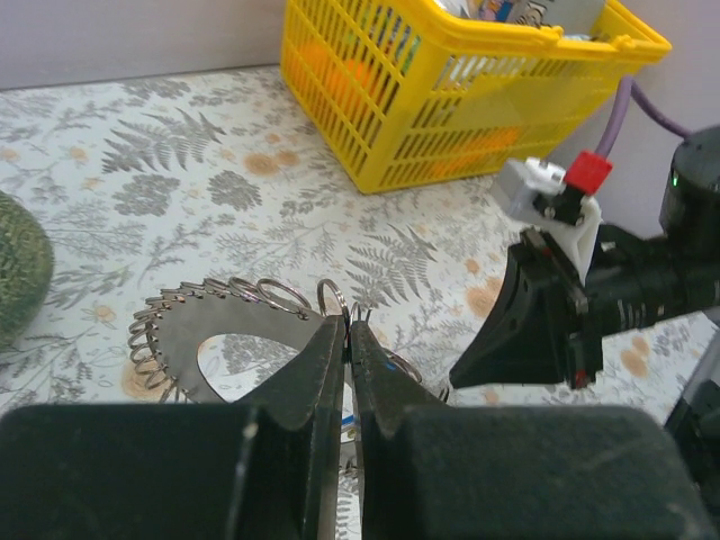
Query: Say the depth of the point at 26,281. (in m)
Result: The point at 26,281 sits about 0.278 meters away.
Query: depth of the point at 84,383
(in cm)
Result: It's roughly 33.1 centimeters from the lens.
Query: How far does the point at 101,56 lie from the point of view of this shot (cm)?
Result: Its depth is about 52.9 centimeters.
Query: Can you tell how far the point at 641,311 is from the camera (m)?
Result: 0.277 meters or so.
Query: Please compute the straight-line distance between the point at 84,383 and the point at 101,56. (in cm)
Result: My estimate is 41.1 centimeters.
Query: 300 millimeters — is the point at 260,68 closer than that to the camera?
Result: no
